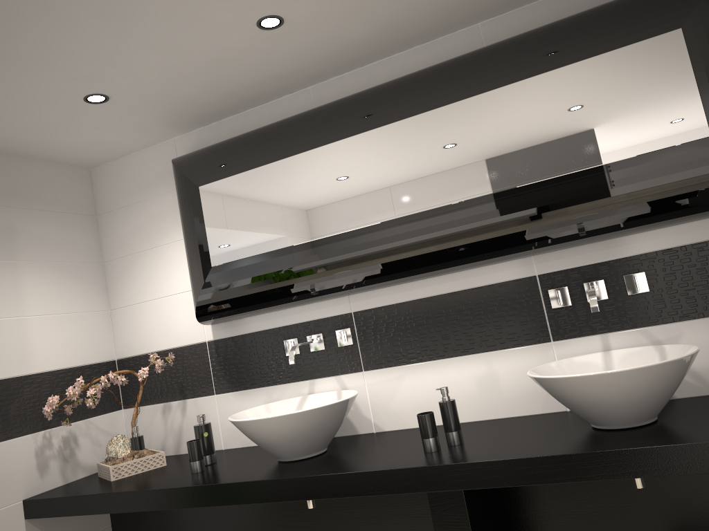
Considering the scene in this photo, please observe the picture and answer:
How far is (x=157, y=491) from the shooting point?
8.12ft

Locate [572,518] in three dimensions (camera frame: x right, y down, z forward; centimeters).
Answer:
(81, 101, 227)

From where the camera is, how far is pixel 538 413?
251 cm

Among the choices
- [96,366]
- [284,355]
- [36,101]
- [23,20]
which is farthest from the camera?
[96,366]

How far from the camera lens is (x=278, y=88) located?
117 inches

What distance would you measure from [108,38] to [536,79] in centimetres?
159

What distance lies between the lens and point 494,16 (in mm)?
2644

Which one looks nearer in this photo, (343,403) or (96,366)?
(343,403)

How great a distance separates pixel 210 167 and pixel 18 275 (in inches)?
43.5

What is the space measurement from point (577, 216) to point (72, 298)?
2582mm

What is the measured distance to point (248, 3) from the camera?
85.9 inches

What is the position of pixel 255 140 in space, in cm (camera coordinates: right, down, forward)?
(-46, -49, 286)

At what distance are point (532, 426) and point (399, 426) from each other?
655 mm

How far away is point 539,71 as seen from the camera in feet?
7.59

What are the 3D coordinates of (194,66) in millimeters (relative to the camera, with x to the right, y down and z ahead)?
(-670, -754, 2576)

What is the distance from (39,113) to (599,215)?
7.88 feet

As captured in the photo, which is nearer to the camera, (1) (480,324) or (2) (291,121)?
(1) (480,324)

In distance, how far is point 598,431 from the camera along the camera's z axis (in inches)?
80.5

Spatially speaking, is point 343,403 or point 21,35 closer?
point 21,35

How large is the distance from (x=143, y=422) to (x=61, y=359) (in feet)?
1.86

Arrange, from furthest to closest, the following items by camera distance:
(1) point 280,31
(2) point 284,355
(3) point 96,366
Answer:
1. (3) point 96,366
2. (2) point 284,355
3. (1) point 280,31

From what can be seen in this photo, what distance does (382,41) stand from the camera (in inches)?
106

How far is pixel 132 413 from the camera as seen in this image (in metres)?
3.40
